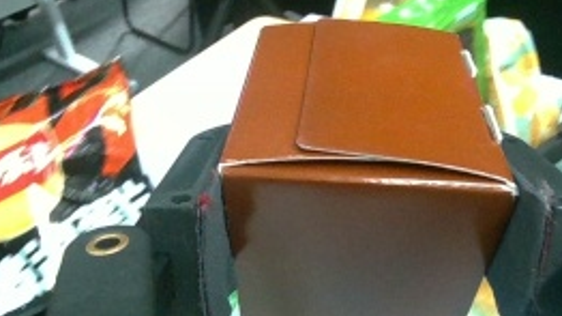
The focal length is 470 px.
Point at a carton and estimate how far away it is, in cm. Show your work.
Position in the image: (370, 188)
Opposite edges: (226, 211), (509, 211)
Span in the image = 509 - 226 = 283 px
Physical span ≈ 5.0 cm
Distance from the camera = focal length × physical span / span in the image = 470 × 5.0 / 283 = 8.3 cm
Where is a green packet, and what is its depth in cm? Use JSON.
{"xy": [447, 9], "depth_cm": 34.3}
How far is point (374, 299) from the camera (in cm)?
9.5
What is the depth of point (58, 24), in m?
1.591
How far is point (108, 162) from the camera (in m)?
0.237
